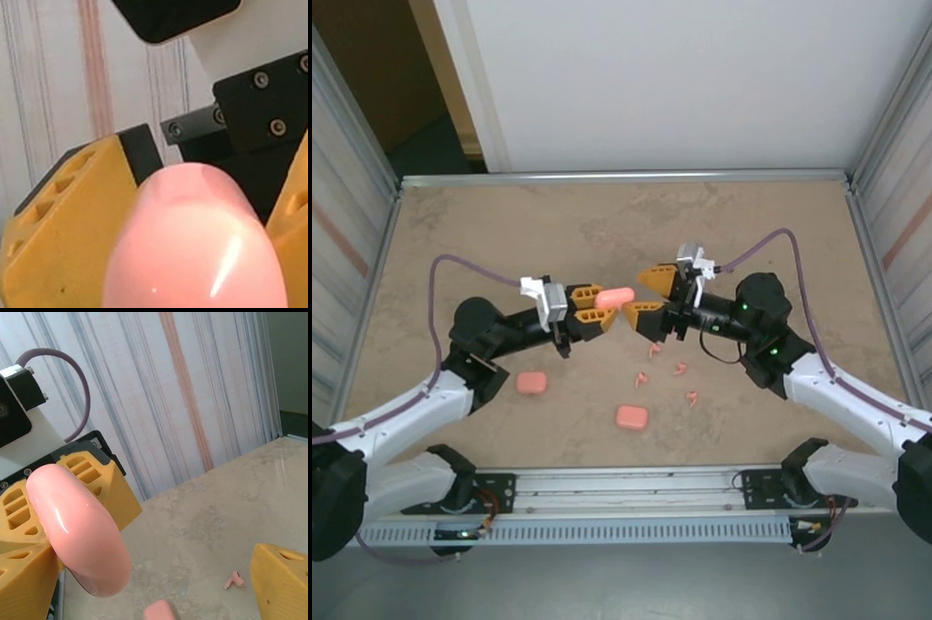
1. Tell me the distance from the viewpoint to the spot at (68, 86). (in centimetres)
The picture puts the spot at (68, 86) at a depth of 80.5 cm.
2. For my depth test, please say which of the spot at (175, 280) and the spot at (200, 131) is the farther object.
Between the spot at (200, 131) and the spot at (175, 280), the one that lies farther from the camera is the spot at (200, 131).
3. Need depth of the spot at (291, 50) from the camera. (in centimetres)
The camera depth at the spot at (291, 50) is 17.2 cm.
4. Is the spot at (251, 220) nearer the camera than the spot at (110, 143), or is it the reverse?
Of the spot at (251, 220) and the spot at (110, 143), the camera is closer to the spot at (251, 220).
5. Guess how far the spot at (189, 90) is from the lens. (in centimetres)
From where the picture was taken, the spot at (189, 90) is about 75.5 cm away.
